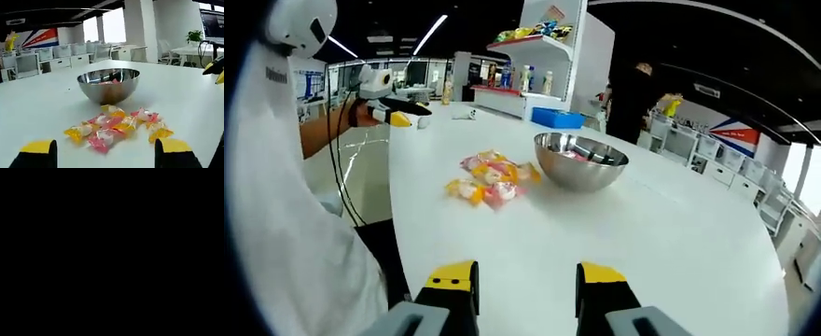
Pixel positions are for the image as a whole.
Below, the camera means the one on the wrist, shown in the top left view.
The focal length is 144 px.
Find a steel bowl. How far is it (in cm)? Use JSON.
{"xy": [108, 84], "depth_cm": 36.4}
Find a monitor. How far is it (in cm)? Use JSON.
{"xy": [217, 23], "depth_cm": 79.9}
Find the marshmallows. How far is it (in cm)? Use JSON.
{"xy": [117, 128], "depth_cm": 27.9}
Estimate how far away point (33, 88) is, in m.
0.712
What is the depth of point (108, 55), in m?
3.119
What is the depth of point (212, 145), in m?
0.187
